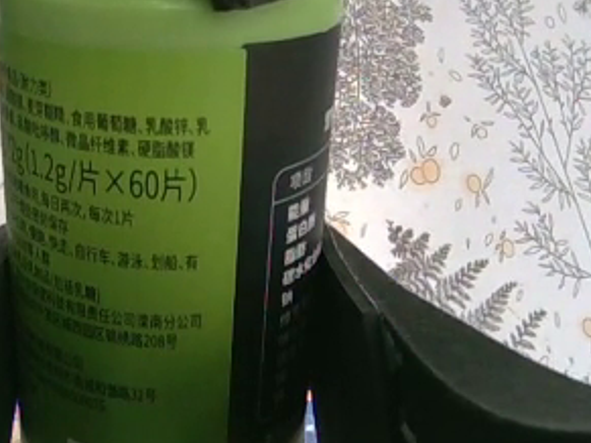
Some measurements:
Of the spot at pixel (133, 297) and the spot at pixel (447, 216), the more remote from the camera is the spot at pixel (447, 216).
Of the two, the spot at pixel (541, 153) and the spot at pixel (11, 171), the farther is the spot at pixel (541, 153).
The range from the camera to the spot at pixel (216, 328) is 11 centimetres.
